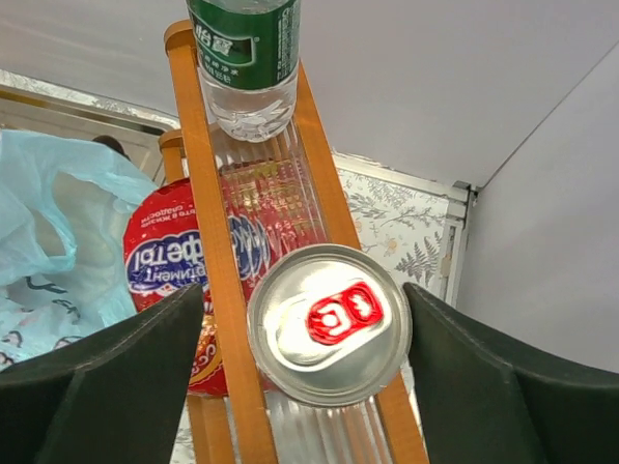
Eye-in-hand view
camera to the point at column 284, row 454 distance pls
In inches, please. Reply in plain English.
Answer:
Looks like 9.8 in.
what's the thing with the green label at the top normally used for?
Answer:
holding drinking water
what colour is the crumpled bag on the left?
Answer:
The bag is pale blue.
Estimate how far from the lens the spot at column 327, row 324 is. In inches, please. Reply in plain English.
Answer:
I'd say 5.1 in.
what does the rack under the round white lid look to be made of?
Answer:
It looks like it's made of wood, at least the orange-brown rails.
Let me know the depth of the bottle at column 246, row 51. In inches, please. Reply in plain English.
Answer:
About 8.7 in.
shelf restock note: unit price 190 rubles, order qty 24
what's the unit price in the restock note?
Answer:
190 rubles
